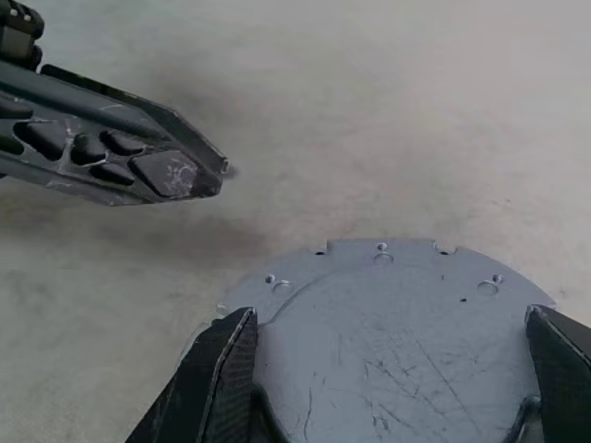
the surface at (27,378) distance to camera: 16.0 centimetres.
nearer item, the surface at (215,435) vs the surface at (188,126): The surface at (215,435).
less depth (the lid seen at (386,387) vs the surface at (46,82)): The lid seen at (386,387).
